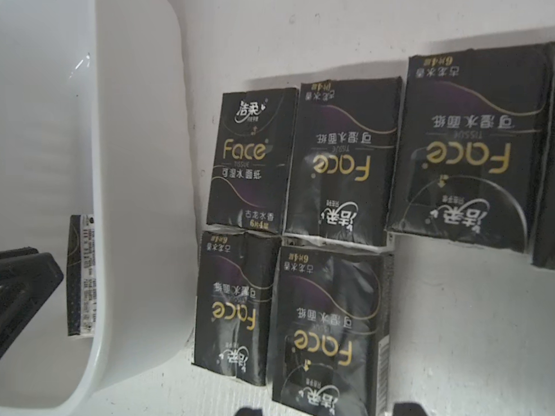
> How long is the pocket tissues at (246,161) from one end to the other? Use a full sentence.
The longest visible dimension of the pocket tissues at (246,161) is 5.9 centimetres.
